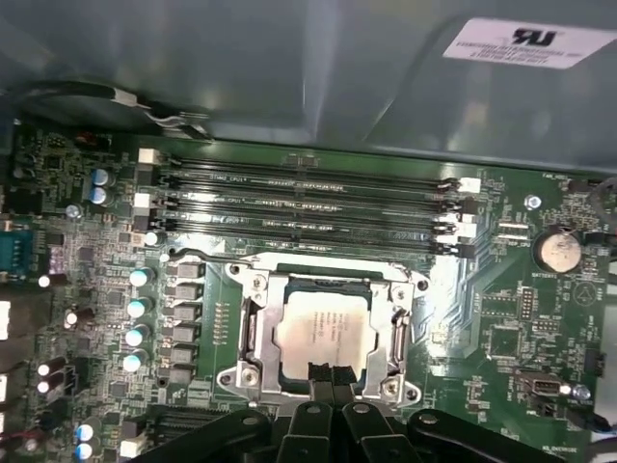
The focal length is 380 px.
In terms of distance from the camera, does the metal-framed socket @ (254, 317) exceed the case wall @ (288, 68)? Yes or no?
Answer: Yes.
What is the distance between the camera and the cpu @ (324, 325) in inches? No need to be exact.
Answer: The depth of the cpu @ (324, 325) is 7in.
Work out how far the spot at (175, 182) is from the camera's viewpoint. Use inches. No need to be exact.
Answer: The distance from the camera to the spot at (175, 182) comes out to 7in.
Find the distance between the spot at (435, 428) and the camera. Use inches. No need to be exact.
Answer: The depth of the spot at (435, 428) is 4in.
